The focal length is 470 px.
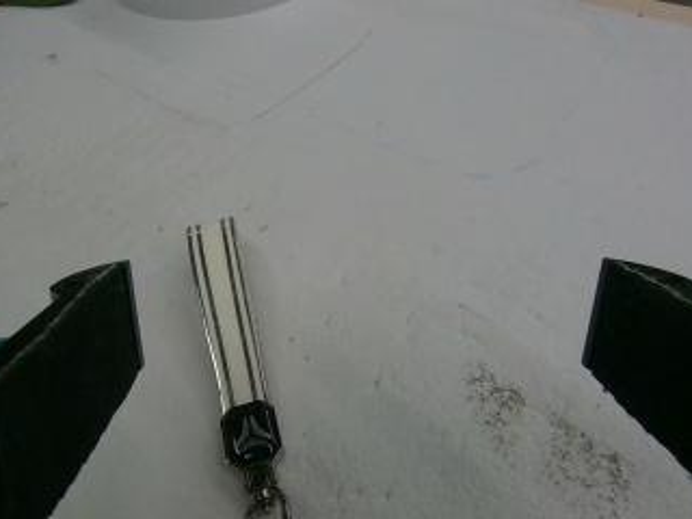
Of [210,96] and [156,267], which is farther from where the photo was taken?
[210,96]

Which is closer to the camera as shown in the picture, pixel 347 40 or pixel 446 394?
pixel 446 394

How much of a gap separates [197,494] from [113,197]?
5.41 inches

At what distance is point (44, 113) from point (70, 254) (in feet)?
0.384

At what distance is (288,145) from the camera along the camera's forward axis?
228 mm

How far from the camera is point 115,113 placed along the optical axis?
24.8 centimetres

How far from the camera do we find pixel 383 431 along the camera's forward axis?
0.140m

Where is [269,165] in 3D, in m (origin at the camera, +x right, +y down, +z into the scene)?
(-0.036, -0.044, 0.219)

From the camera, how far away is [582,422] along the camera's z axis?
0.143 m

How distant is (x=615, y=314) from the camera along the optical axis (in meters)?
0.089

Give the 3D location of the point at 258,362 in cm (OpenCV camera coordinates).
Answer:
(-2.9, 3.3, 15.1)

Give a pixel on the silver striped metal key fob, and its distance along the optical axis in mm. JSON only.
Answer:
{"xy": [232, 314], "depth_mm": 157}

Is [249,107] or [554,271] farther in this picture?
[249,107]

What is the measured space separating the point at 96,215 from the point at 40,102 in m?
0.114

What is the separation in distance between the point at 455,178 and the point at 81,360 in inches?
6.91

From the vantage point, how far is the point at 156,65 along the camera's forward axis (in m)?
0.280

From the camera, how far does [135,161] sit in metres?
0.222

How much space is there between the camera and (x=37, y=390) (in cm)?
5.9
